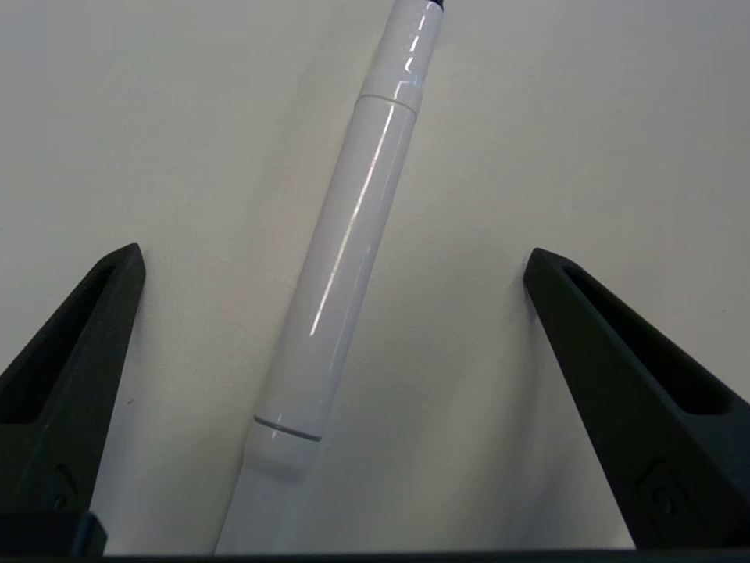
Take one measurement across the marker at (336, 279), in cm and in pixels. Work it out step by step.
Actual size ~ 1.7 cm
Edge pixels: (302, 269), (365, 288)
Size in pixels = sqrt((365 - 302)**2 + (288 - 269)**2) = 66 px
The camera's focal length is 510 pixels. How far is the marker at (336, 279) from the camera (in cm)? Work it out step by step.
Depth = focal length * actual size / size in pixels = 510 * 1.7 / 66 = 13.1 cm
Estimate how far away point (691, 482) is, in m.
0.069
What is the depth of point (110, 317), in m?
0.097
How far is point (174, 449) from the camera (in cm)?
12.4
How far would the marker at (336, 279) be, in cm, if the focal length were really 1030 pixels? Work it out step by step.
Depth = focal length * actual size / size in pixels = 1030 * 1.7 / 66 = 26.5 cm
